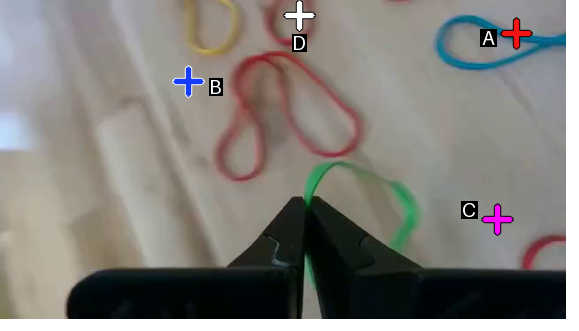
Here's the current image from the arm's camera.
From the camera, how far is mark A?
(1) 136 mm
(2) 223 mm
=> (1)
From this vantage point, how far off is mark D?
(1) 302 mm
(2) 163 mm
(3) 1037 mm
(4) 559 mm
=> (2)
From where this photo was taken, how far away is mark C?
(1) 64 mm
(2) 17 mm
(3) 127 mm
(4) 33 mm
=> (3)
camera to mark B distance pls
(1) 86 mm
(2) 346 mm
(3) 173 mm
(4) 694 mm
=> (3)
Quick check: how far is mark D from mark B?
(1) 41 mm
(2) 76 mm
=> (2)
